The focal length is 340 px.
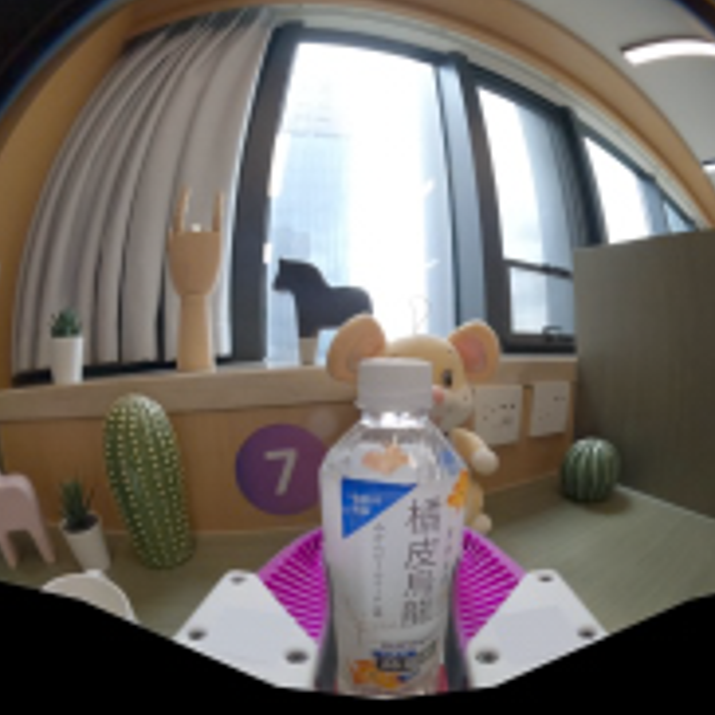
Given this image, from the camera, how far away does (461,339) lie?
1.212 ft

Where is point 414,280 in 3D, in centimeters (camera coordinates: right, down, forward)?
(19.1, -26.5, 115.0)

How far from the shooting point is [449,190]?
1176 millimetres

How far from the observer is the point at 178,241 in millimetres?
436

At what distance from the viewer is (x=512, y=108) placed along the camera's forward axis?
121.6 centimetres

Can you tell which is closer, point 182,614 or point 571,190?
point 182,614

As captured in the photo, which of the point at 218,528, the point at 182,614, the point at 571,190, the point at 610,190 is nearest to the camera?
the point at 182,614

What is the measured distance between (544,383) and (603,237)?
4.275 ft

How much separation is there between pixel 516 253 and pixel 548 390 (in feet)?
2.921

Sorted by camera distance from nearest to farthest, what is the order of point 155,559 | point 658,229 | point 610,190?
1. point 155,559
2. point 610,190
3. point 658,229

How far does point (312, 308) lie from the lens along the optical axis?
46.9cm

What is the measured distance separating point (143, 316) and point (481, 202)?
1.062m

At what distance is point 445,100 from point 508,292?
91.8 centimetres

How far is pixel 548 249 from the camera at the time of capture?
1249 millimetres

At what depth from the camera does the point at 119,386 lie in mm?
335

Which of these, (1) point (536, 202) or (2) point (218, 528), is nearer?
(2) point (218, 528)

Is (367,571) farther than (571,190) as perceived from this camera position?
No

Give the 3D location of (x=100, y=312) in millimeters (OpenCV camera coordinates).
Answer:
(-521, -104, 538)

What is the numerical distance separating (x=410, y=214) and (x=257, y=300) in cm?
63.0

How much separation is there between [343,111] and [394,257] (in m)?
0.613

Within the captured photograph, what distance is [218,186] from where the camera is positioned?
26.54 inches

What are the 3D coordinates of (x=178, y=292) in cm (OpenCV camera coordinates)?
(-26.0, -9.8, 44.5)

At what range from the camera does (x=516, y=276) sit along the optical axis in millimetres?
1146
